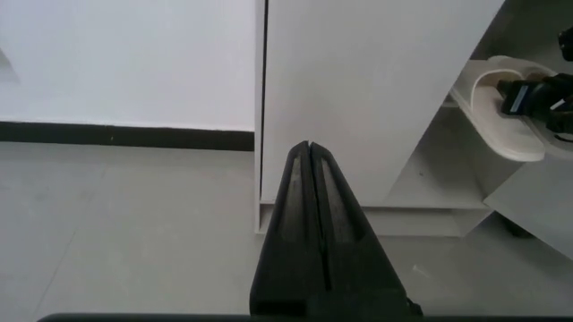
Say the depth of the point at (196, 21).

48.3 centimeters

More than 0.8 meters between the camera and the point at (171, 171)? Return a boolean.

False

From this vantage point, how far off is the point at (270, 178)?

42.9 centimeters

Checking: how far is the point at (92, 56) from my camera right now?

52.3 centimeters

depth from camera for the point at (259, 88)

31.3 centimeters

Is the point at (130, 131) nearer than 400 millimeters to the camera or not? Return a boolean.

False

